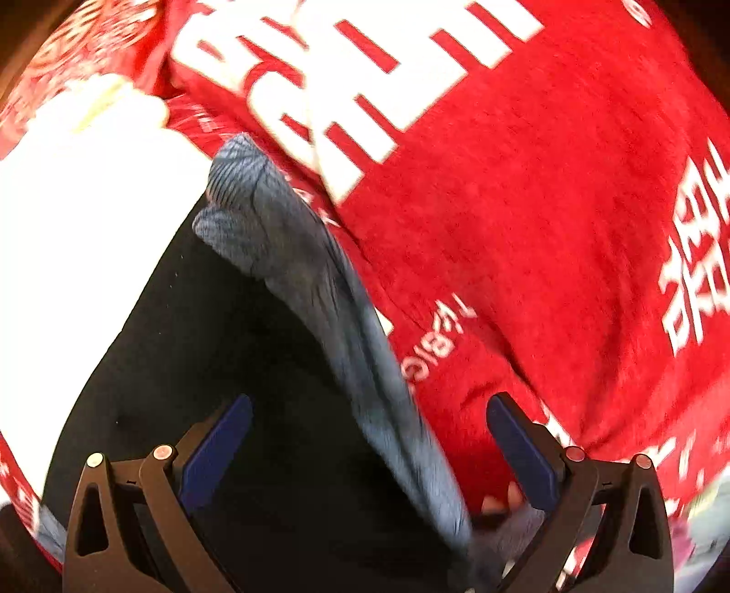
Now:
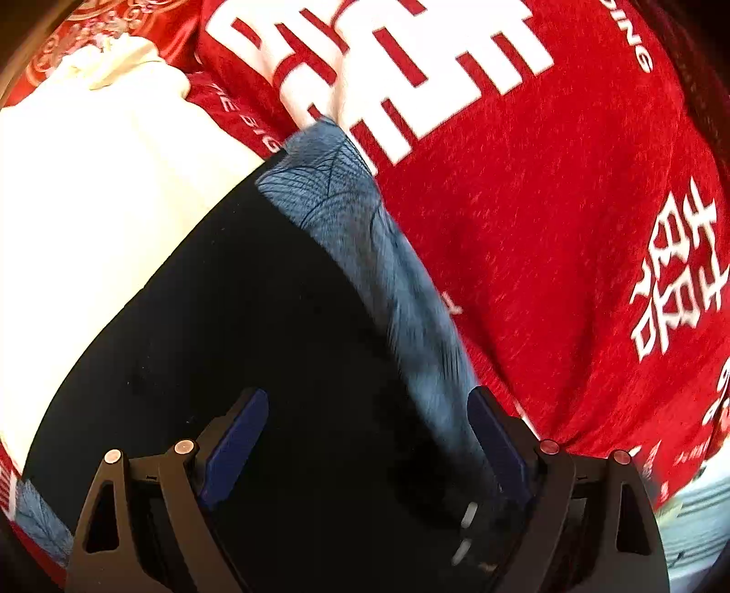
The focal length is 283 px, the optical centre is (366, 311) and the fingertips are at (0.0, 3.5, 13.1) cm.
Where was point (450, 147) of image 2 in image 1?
[437, 135]
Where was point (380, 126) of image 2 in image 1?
[356, 124]
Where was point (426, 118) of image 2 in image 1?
[406, 107]
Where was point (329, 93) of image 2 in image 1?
[302, 97]
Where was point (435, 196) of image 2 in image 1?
[428, 191]
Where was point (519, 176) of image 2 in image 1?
[520, 159]
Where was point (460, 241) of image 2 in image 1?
[462, 238]
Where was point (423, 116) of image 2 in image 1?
[402, 105]
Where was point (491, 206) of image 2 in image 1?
[492, 196]
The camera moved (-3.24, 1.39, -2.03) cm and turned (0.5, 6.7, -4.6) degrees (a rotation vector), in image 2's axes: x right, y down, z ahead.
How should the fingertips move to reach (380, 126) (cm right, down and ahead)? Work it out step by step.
Match in image 1: (356, 124)
Lens distortion: significant, but it mostly cancels in the depth
Corrected for the turn = (356, 124) rotated by (-0.5, -6.7, 4.6) degrees = (338, 125)
Parallax in x = 338 - 380 = -42 px
Pixels from centre = 338 - 366 = -28 px
Depth = (focal length * move right - pixels from centre * move ahead) / parallax = (283 * (-3.24) - (-28) * (-2.03)) / (-42) = (-916.92 - 56.84) / (-42) = -973.76 / (-42) = 23.2 cm
Right of the camera ~ 1.4 cm
Down from the camera ~ -18.0 cm
From the fingertips = (right, down, depth) - fingertips = (1.4, -18.0, 23.2) - (0.0, 3.5, 13.1) = (1.4, -21.5, 10.1) cm
Between the fingers? no
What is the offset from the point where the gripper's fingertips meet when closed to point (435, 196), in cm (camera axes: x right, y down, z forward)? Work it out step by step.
Match in image 1: (428, 191)
Lens distortion: small
Corrected for the turn = (428, 191) rotated by (-0.5, -6.7, 4.6) degrees = (403, 200)
Parallax in x = 403 - 435 = -32 px
Pixels from centre = 403 - 366 = 37 px
Depth = (focal length * move right - pixels from centre * move ahead) / parallax = (283 * (-3.24) - 37 * (-2.03)) / (-32) = (-916.92 - (-75.11)) / (-32) = -841.81 / (-32) = 26.3 cm
Right of the camera ~ 7.0 cm
Down from the camera ~ -11.6 cm
From the fingertips = (right, down, depth) - fingertips = (7.0, -11.6, 26.3) - (0.0, 3.5, 13.1) = (7.0, -15.1, 13.2) cm
Between the fingers? no
